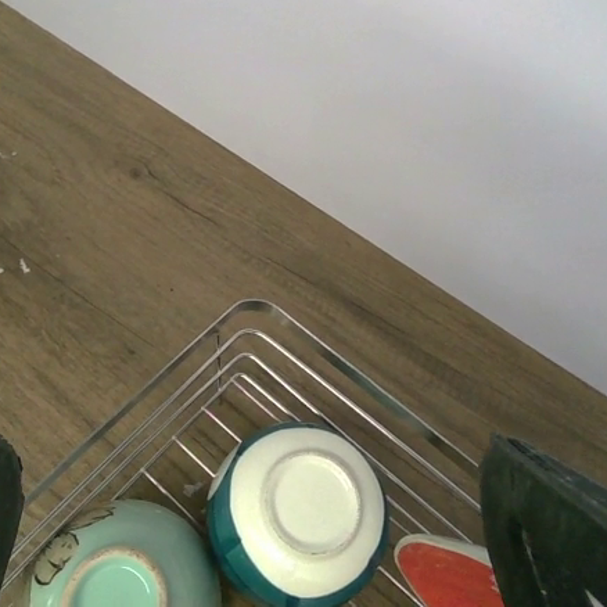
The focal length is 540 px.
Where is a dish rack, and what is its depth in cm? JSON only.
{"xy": [255, 372], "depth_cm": 44.2}
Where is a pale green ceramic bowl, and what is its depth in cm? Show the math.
Position in the image: (126, 552)
Edge pixels: (40, 553), (207, 553)
Span in the image = 207 - 40 = 167 px
Actual span ≈ 9.4 cm
Depth = focal length · actual span / span in the image = 540 · 9.4 / 167 = 30.4 cm
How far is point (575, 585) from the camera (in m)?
0.074
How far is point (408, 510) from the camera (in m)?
0.400
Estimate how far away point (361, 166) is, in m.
0.483
